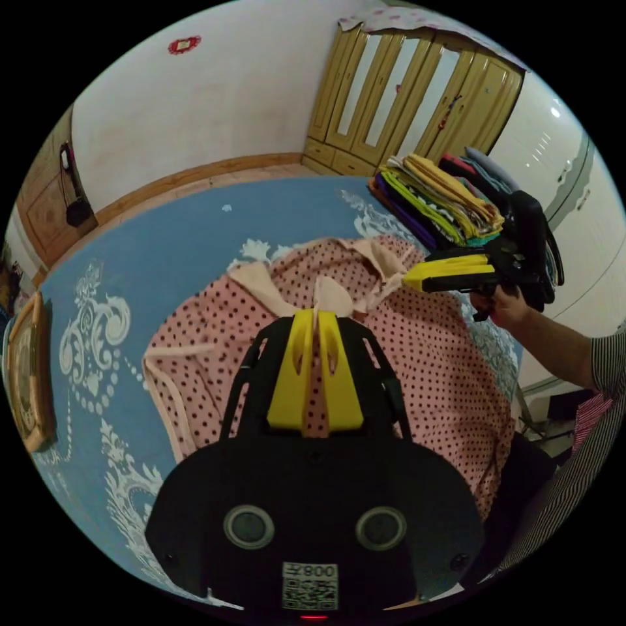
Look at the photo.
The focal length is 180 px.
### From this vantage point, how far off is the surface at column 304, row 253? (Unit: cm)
Roughly 38.0 cm

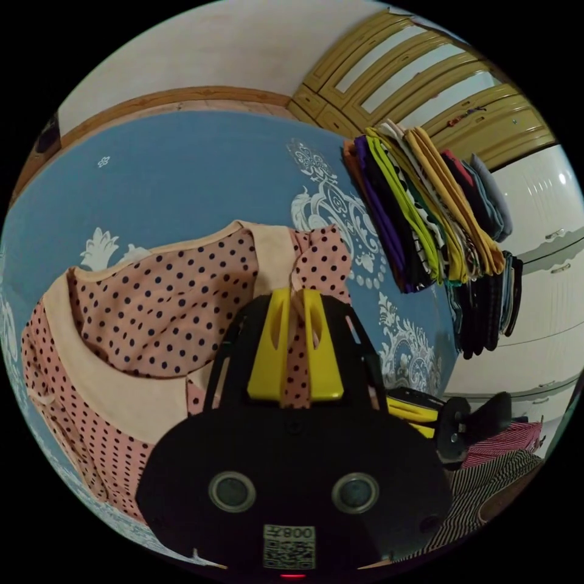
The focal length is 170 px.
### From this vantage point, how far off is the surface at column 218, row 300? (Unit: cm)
Roughly 19.3 cm

